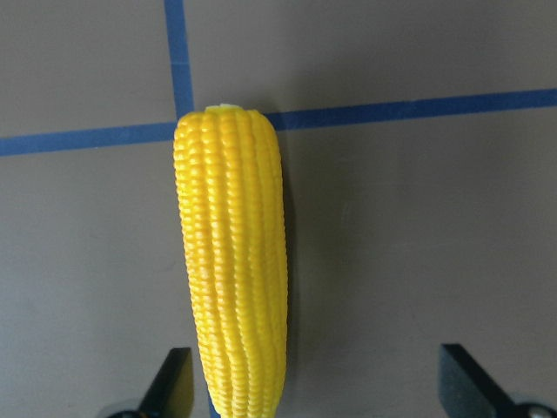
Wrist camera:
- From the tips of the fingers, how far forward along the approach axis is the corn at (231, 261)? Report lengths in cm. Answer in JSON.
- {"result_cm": 2.2}
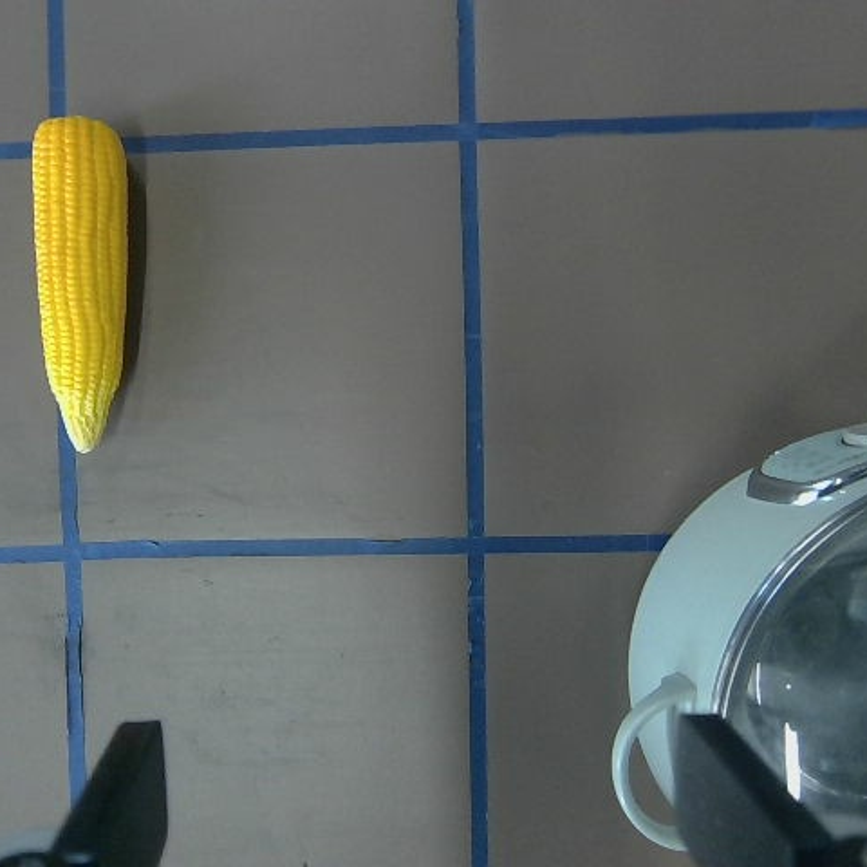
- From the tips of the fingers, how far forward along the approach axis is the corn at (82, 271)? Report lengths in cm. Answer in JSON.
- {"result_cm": 30.4}
